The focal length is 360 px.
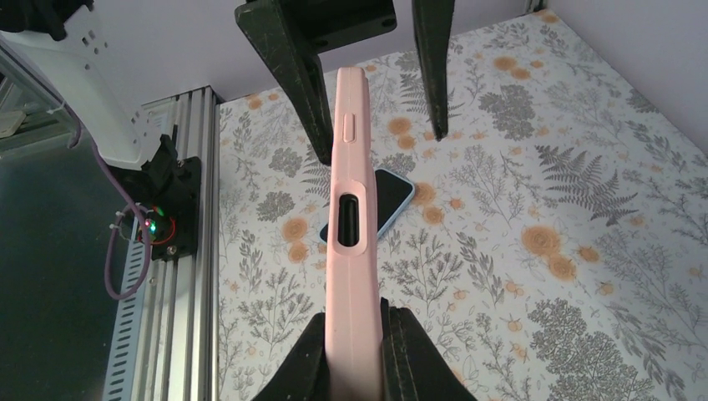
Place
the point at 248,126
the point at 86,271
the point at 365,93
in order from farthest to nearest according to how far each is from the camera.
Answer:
the point at 248,126, the point at 86,271, the point at 365,93

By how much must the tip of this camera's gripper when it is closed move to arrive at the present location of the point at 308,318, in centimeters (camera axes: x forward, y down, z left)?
(36.8, 11.5, 6.3)

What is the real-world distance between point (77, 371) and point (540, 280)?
24.15 inches

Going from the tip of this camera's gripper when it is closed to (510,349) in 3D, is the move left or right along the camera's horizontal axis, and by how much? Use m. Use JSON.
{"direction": "right", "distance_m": 0.173}

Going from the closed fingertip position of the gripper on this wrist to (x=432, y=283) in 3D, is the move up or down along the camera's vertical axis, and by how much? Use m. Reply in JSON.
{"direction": "down", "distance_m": 0.068}

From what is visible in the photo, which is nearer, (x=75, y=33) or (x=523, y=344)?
(x=75, y=33)

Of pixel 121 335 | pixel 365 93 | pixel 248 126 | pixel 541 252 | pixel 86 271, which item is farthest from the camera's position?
pixel 248 126

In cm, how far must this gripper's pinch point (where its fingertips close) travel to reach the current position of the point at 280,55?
12.4

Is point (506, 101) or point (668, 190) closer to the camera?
point (668, 190)

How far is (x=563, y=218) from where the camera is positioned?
47.5cm

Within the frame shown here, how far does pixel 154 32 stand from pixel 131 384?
599 mm

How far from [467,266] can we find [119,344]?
481mm

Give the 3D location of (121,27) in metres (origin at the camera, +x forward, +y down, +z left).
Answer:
(0.647, -0.322, 0.427)

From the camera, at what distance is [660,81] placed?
0.540 meters

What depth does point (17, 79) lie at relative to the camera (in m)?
0.667

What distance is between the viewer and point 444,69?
6.13 inches

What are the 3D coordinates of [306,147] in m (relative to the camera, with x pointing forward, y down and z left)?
(0.630, -0.099, 0.086)

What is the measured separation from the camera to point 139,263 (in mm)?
553

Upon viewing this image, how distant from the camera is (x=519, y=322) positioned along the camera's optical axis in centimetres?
41.6

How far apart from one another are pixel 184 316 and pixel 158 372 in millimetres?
73

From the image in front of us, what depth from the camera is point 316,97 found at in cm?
18.8

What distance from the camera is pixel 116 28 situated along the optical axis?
0.648 m

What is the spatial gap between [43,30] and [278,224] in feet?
1.119

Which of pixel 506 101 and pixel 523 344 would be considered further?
pixel 506 101

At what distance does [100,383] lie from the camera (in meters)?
0.459

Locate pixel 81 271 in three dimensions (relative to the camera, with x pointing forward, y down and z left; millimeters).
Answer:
(564, 107, 436)

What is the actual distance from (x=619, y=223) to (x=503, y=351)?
0.230m
